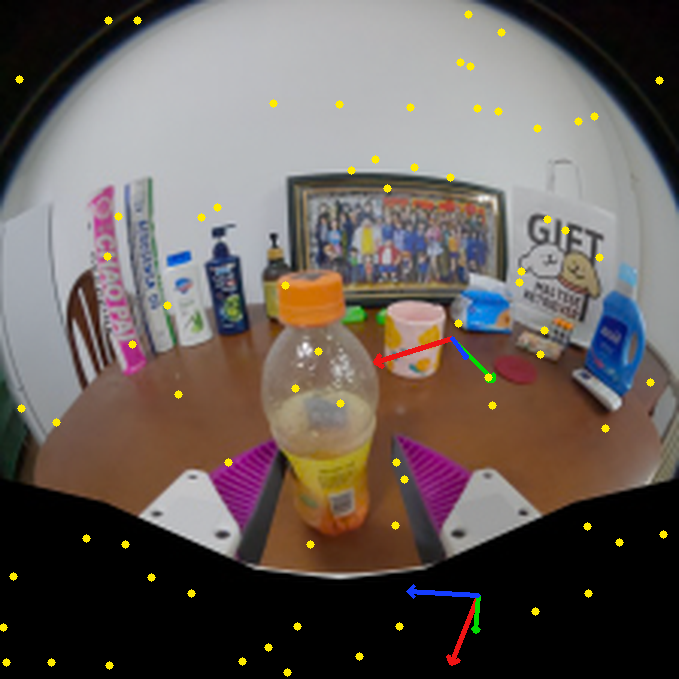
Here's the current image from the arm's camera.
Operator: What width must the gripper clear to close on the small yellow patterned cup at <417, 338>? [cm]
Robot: 8.2 cm
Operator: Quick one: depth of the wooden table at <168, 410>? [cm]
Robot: I'd estimate 33.6 cm.
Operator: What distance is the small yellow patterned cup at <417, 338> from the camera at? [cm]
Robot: Estimated at 36.8 cm.
